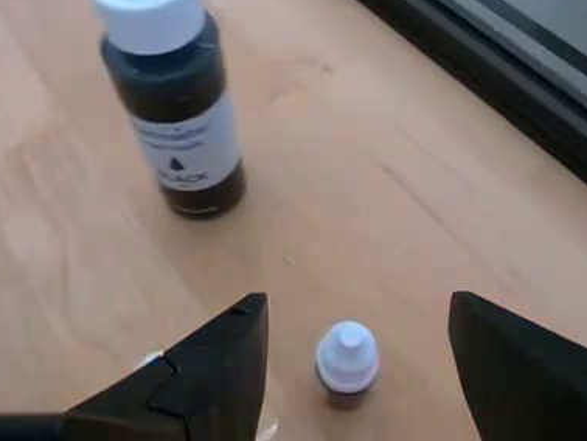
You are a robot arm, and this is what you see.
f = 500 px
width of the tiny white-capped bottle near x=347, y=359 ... 2 centimeters
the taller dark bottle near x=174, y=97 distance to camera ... 14 centimeters
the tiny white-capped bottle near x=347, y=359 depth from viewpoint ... 15 centimeters
